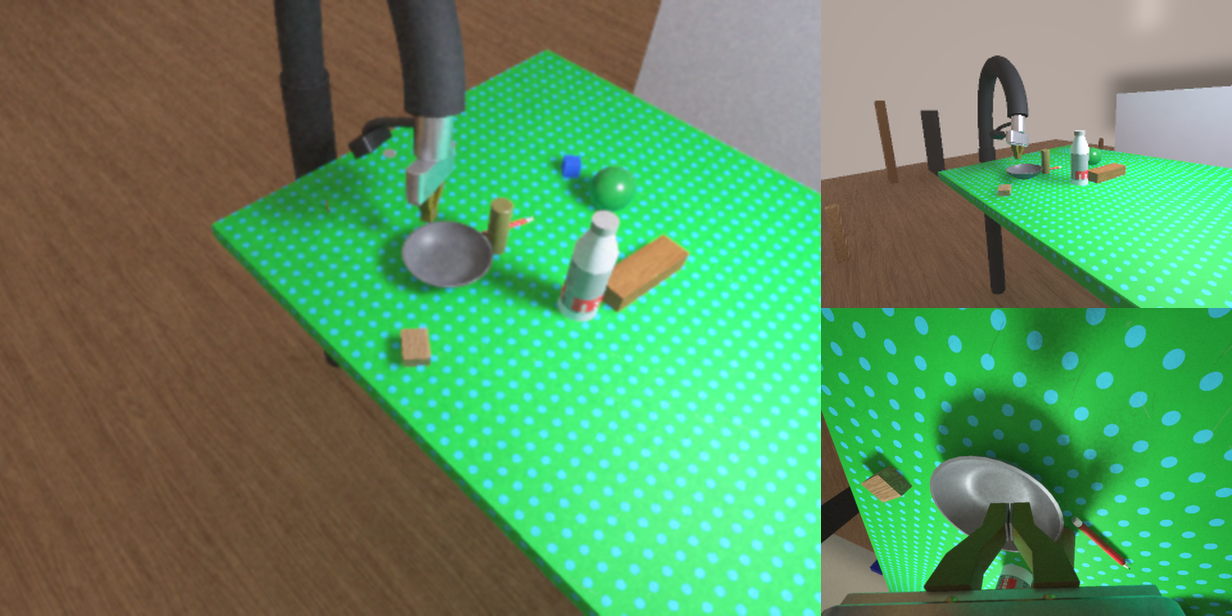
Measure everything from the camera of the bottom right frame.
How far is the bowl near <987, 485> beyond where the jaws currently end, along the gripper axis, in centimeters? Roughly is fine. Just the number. 6
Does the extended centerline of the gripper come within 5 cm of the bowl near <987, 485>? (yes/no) yes
